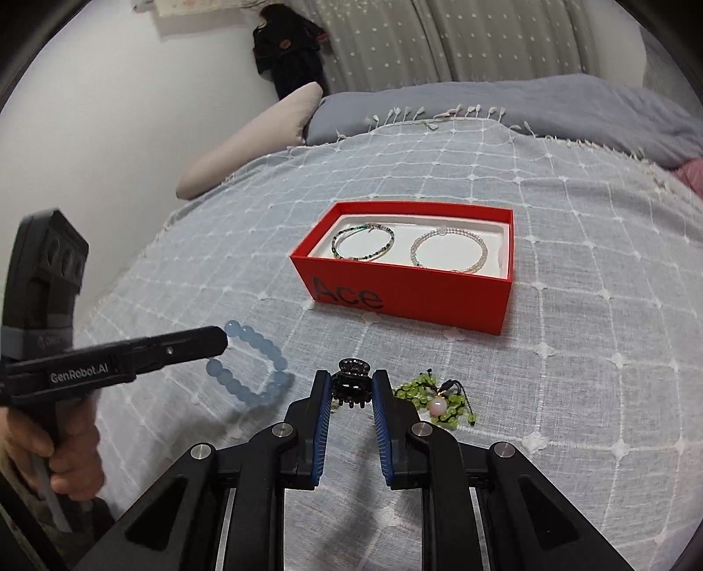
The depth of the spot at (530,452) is 124 mm.
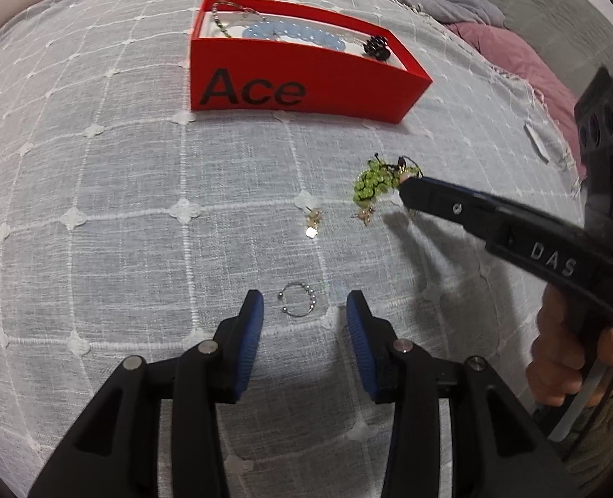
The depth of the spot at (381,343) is 82 mm.
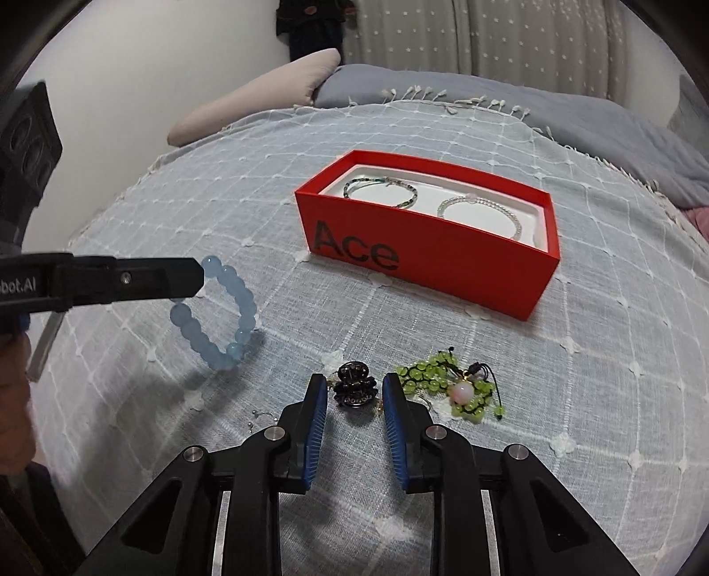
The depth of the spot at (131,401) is 152 mm.
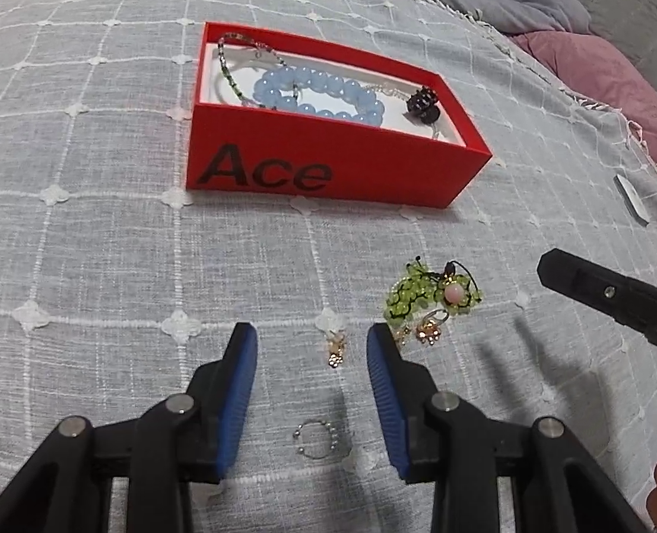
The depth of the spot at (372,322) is 189 mm.
